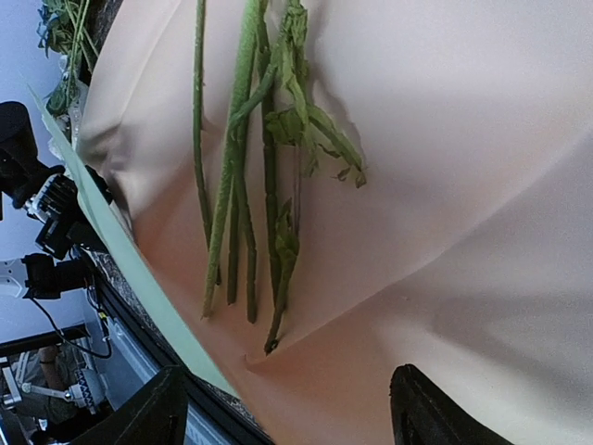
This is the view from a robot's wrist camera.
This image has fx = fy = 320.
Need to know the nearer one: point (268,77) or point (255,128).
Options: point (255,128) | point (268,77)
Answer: point (268,77)
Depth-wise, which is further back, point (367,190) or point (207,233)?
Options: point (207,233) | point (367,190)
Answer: point (207,233)
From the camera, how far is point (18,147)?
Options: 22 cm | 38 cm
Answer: 22 cm
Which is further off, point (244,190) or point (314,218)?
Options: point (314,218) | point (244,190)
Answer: point (244,190)
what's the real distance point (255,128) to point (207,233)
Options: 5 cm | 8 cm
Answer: 8 cm
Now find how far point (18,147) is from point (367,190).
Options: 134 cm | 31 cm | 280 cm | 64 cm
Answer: 31 cm
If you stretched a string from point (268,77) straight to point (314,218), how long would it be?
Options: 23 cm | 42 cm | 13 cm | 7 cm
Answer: 7 cm
